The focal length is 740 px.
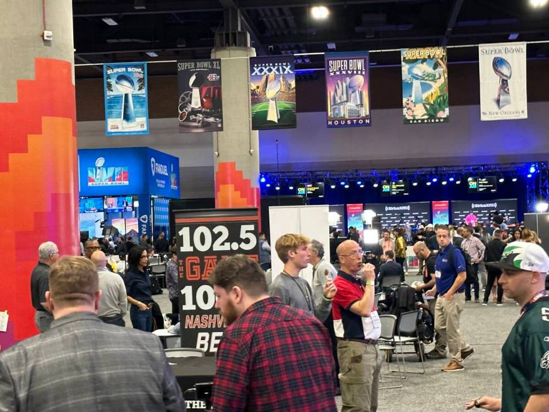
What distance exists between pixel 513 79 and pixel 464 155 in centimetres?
1446

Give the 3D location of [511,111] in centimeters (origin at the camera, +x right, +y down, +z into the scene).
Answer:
(463, -185, 1450)

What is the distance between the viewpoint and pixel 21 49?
7281 millimetres

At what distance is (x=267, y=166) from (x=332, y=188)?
324 inches

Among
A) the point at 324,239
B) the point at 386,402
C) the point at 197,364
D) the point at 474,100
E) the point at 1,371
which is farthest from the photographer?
the point at 474,100

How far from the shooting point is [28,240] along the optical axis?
23.7ft

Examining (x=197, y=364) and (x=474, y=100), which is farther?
(x=474, y=100)

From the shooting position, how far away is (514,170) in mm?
32781

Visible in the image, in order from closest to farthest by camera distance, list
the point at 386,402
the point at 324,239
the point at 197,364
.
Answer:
the point at 197,364 < the point at 386,402 < the point at 324,239

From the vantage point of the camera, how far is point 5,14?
23.7 ft

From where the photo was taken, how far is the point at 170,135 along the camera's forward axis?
95.8 feet

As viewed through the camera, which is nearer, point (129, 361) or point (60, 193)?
point (129, 361)

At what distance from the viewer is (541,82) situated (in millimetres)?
27812

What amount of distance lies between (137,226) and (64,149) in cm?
1617

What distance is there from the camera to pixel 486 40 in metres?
25.3

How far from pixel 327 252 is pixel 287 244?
6206mm

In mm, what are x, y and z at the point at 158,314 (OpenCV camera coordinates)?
(-1485, 1384, 9469)

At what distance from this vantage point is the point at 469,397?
23.7 ft

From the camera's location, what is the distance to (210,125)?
15438mm

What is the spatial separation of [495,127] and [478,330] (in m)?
18.2

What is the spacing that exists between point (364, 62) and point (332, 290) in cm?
1077

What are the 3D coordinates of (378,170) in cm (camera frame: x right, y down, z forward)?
(436, -150, 3097)

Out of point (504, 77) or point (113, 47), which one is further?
point (113, 47)
